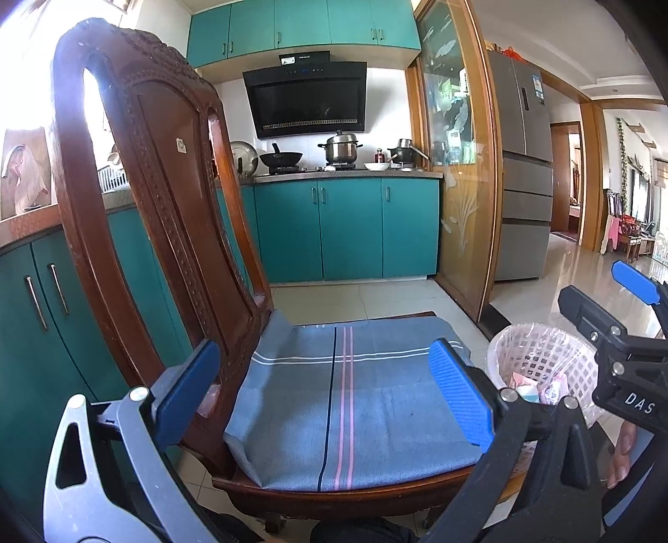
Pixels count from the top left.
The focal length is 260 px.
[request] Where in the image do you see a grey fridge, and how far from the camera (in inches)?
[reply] column 525, row 176, 53 inches
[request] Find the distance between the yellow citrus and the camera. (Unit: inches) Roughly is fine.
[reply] No yellow citrus in view, so I can't say.
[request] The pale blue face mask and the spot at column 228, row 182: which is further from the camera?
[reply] There isn't a pale blue face mask in this view.
